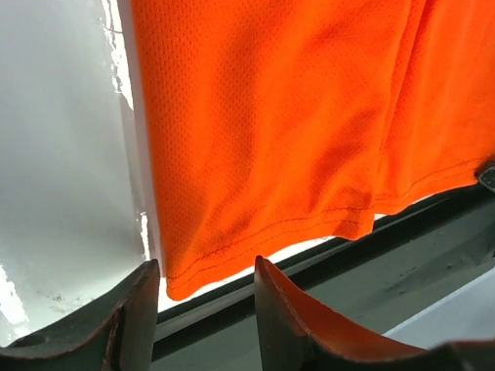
How far away along the pointing direction is the orange cloth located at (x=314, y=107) from the gripper fingertips?
Options: 48 mm | 28 mm
48 mm

The gripper needs to line up with the orange cloth; what side-to-side move does that take?
Options: 43 mm to the right | 43 mm to the left
43 mm to the right

